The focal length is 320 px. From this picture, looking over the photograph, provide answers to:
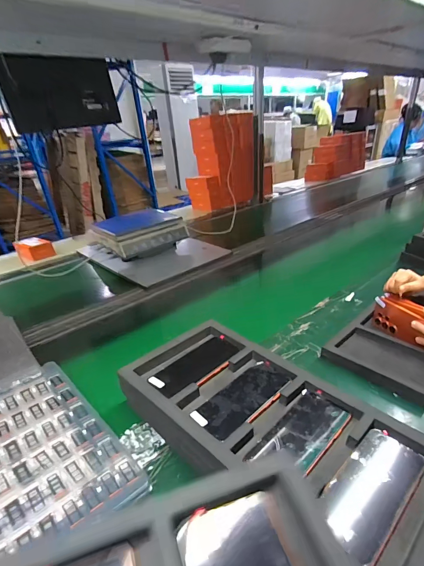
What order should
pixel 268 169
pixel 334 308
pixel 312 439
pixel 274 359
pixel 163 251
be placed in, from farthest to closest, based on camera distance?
pixel 268 169
pixel 163 251
pixel 334 308
pixel 274 359
pixel 312 439

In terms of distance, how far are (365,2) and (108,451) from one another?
7.275 ft

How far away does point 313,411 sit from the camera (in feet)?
1.470

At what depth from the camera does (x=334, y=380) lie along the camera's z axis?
64.5 cm

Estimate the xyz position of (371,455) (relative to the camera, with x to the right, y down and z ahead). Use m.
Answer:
(0.210, 0.229, 0.373)

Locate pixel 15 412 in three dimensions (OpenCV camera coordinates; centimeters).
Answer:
(-35.6, 24.2, 57.3)

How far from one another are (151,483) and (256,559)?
11.21 inches

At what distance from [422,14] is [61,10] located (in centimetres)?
147.0

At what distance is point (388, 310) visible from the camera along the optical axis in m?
0.725

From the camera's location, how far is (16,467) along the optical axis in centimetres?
46.8

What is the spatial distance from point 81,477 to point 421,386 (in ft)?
1.986

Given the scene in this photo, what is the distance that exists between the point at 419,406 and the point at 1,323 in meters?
0.947

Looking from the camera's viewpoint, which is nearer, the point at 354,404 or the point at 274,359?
the point at 354,404

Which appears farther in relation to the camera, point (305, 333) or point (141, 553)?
point (305, 333)

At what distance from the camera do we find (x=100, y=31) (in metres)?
1.217

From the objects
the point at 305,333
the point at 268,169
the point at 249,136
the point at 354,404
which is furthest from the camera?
the point at 268,169

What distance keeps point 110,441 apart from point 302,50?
7.610ft

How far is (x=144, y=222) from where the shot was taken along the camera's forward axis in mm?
1538

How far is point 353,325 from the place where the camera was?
73.6 cm

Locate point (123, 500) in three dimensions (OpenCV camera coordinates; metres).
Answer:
(-0.121, 0.300, 0.400)

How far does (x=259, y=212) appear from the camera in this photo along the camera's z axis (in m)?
1.909

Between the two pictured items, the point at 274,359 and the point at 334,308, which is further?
the point at 334,308

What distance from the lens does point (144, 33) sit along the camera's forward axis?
4.503ft
